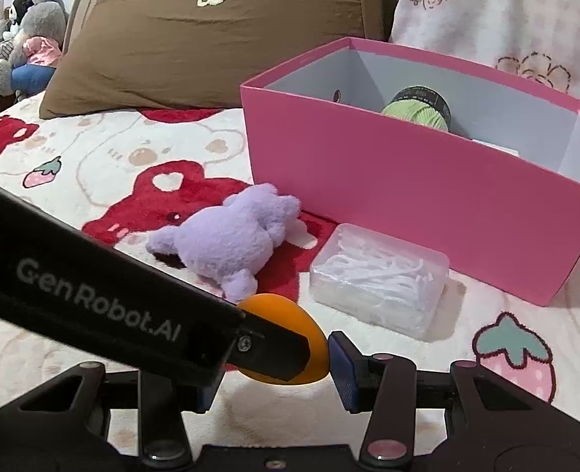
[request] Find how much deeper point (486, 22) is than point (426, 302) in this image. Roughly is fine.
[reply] 4 in
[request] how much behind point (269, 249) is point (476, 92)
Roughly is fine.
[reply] 3 in
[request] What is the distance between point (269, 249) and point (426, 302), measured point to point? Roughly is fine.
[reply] 5 in
